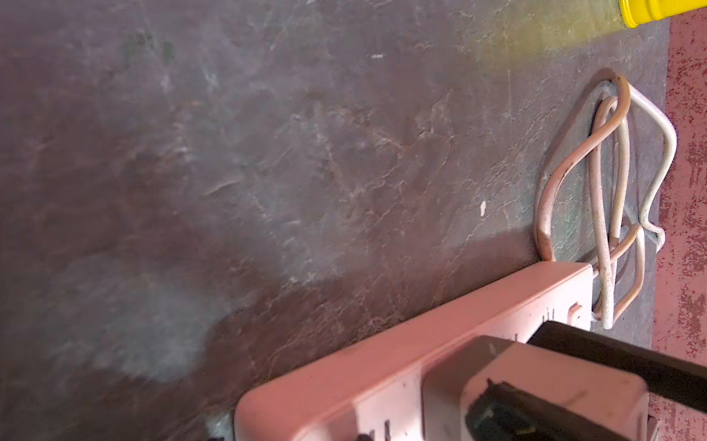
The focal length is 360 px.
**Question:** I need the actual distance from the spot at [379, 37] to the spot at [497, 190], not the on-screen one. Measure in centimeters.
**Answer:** 10.9

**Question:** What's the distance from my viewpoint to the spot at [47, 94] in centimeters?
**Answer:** 6.5

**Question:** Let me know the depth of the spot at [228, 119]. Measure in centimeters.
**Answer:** 9.5

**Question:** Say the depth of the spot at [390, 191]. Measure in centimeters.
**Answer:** 14.7

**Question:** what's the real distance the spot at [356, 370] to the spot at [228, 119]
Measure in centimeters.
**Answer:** 7.7

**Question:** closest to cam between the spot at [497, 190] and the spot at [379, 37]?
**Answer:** spot at [379, 37]

